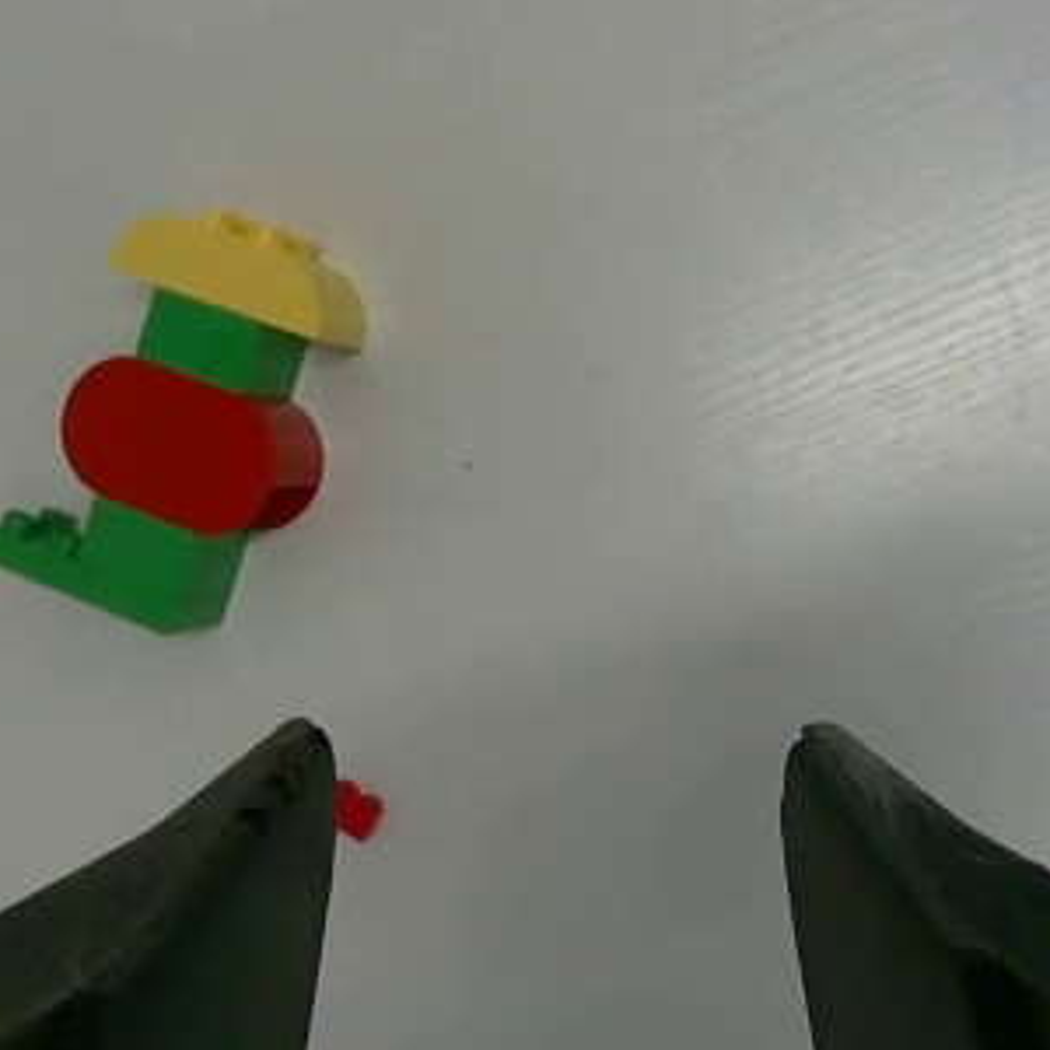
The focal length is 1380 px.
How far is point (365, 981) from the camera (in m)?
0.376
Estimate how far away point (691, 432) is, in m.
0.348
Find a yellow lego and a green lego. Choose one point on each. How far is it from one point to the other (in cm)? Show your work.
Yellow lego: pixel (232, 264), depth: about 33.8 cm
Green lego: pixel (194, 337), depth: about 34.2 cm
Offset in the image plane: about 2.0 cm
Depth offset = 34.2 - 33.8 = 0.4 cm
Distance = sqrt(offset in the image plane^2 + depth offset^2) = sqrt(2.0^2 + 0.4^2) = 2.0 cm
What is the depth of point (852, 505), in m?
0.340
